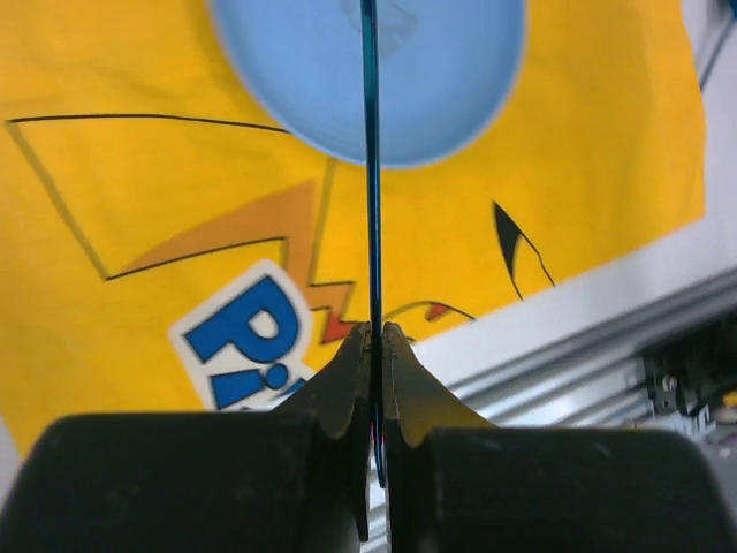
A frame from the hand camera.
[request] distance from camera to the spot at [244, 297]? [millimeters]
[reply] Depth: 281 millimeters.
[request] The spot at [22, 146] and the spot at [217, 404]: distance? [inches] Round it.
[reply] Best guess: 7 inches.
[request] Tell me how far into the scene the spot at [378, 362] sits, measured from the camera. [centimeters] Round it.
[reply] Close to 11 centimeters.
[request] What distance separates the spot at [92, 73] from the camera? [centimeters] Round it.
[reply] 24 centimeters, roughly.
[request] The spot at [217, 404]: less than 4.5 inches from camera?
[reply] No
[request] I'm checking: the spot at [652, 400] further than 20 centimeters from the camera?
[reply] Yes
